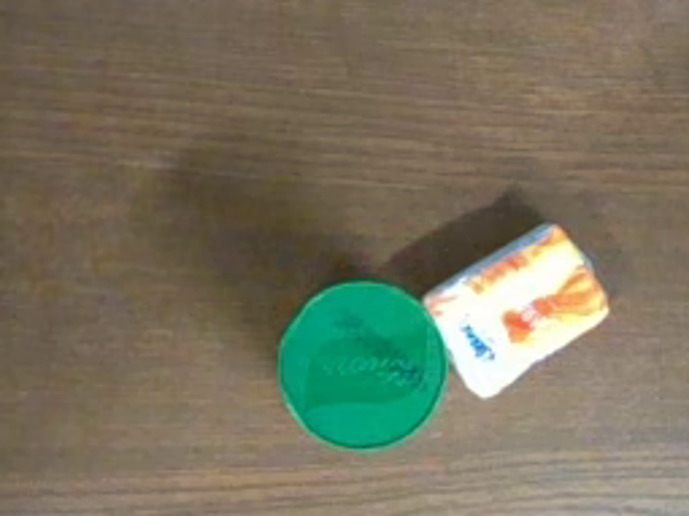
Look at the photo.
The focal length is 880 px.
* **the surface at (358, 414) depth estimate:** 340 mm
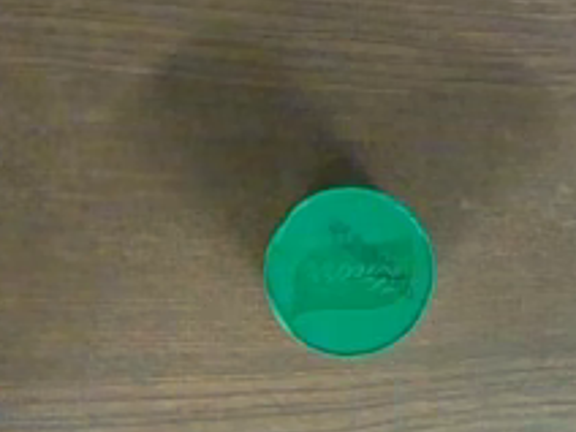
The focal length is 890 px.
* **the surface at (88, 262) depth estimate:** 428 mm
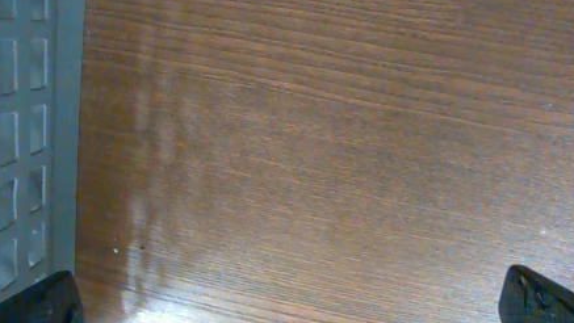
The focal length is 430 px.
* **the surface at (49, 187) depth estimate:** 264 mm
